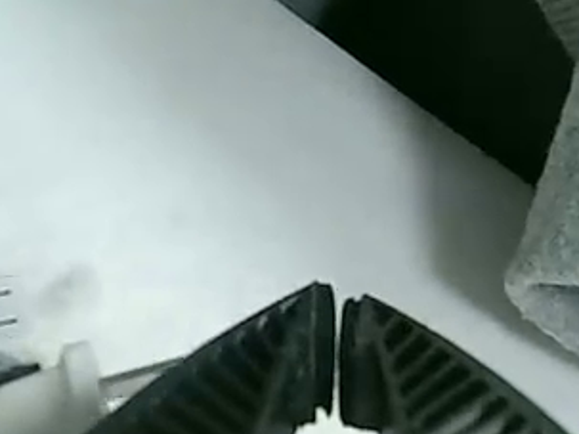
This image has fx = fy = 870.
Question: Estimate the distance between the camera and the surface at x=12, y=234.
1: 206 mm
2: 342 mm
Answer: 2

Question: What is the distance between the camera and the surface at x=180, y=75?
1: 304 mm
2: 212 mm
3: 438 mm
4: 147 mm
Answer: 3

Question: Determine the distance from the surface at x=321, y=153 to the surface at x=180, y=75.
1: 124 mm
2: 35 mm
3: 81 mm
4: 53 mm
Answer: 3

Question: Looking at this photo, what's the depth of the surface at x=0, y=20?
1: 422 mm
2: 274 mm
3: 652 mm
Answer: 1

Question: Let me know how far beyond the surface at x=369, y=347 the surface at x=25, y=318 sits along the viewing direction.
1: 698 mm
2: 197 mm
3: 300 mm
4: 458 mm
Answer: 2

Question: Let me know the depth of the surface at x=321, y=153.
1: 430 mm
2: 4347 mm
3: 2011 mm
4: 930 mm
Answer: 1

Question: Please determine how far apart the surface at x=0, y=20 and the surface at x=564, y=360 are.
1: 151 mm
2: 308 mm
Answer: 2

